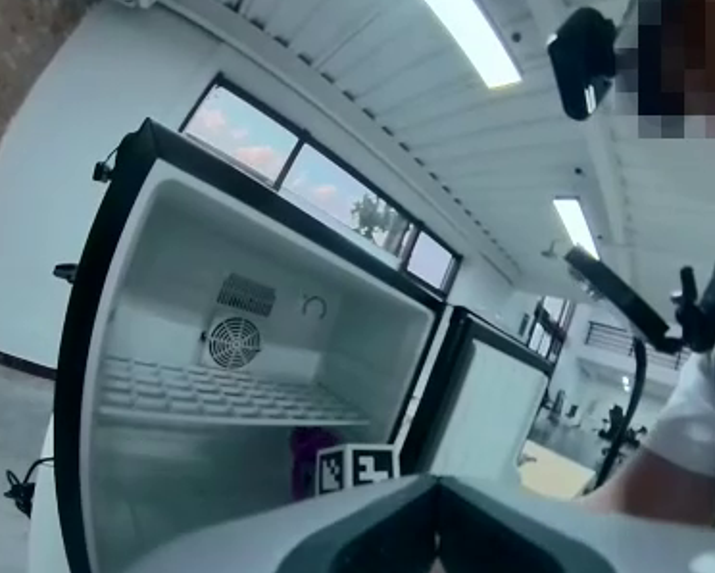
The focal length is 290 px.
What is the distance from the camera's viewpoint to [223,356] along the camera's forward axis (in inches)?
16.37

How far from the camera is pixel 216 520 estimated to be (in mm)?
368

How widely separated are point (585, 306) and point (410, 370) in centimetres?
434.9

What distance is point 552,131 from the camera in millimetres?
1634

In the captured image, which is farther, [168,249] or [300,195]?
[300,195]

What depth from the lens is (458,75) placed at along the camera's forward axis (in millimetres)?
1667

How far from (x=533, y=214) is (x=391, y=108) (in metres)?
1.721

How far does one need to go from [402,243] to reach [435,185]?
762mm

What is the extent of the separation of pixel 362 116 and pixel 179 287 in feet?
8.657

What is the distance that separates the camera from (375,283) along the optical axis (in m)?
0.328

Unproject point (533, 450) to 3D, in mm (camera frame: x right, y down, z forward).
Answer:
(1046, 1000, 1359)

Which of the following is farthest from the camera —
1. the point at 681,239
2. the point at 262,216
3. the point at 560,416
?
the point at 560,416

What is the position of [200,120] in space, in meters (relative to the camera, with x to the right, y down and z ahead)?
(-1.279, -1.329, 2.187)

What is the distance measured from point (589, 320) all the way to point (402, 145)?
341.6cm

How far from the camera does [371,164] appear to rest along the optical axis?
287.2 cm

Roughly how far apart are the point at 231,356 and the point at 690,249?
3203 millimetres

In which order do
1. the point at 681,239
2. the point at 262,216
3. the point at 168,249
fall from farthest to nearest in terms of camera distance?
1. the point at 681,239
2. the point at 168,249
3. the point at 262,216

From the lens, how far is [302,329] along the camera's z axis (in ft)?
1.630

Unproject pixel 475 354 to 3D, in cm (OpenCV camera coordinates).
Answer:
(16.7, 9.6, 37.9)

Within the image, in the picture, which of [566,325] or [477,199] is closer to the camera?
[477,199]

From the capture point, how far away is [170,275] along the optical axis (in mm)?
368

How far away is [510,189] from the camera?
249.8 centimetres

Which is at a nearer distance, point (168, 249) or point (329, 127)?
point (168, 249)
